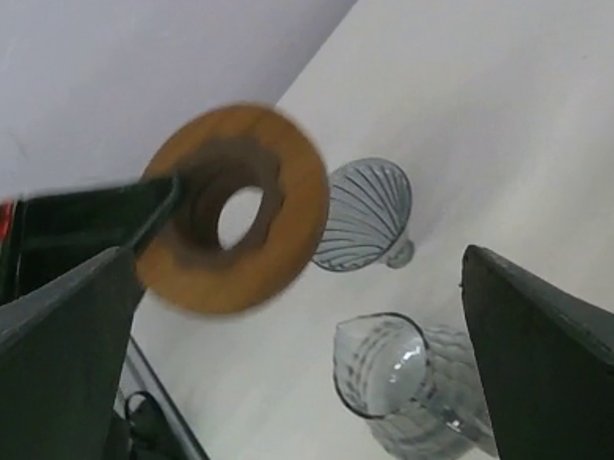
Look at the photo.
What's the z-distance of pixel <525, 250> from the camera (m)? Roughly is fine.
about 0.52 metres
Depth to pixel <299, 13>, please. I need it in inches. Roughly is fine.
about 32 inches
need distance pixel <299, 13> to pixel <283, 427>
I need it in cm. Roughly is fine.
about 52 centimetres
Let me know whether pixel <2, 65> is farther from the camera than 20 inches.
yes
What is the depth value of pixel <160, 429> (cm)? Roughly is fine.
about 64 centimetres
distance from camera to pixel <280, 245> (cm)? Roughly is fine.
about 25 centimetres
